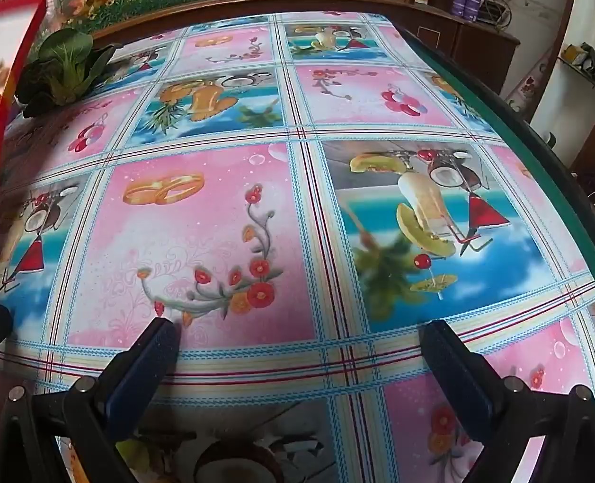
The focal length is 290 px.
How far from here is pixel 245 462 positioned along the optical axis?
0.083 meters

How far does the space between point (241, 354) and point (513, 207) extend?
7.37 inches

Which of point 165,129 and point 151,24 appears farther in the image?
point 151,24

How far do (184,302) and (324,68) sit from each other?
10.53 inches

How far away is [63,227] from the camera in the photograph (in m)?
0.144

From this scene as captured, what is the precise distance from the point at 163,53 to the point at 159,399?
1.376 ft

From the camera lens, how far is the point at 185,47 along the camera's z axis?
1.055ft

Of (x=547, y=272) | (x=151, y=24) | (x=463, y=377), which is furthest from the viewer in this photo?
(x=151, y=24)

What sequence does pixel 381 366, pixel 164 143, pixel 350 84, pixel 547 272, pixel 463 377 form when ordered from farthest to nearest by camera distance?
pixel 350 84 → pixel 164 143 → pixel 547 272 → pixel 381 366 → pixel 463 377

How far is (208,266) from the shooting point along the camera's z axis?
0.433 ft

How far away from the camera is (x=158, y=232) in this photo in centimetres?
14.3

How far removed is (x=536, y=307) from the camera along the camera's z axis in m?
0.115

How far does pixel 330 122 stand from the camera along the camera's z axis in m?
0.202

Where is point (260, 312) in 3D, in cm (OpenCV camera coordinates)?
(-1.6, 3.0, 11.9)

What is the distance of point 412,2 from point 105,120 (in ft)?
4.335

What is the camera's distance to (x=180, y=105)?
222 millimetres

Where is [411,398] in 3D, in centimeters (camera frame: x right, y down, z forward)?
(4.5, 6.2, 9.6)

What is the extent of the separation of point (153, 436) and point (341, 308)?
3.79 inches

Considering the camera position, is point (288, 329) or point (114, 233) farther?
point (114, 233)

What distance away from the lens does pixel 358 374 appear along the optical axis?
0.103 m

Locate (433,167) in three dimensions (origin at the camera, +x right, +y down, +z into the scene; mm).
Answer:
(91, -49, 175)

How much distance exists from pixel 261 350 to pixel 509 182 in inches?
7.90

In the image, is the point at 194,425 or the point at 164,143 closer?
the point at 194,425
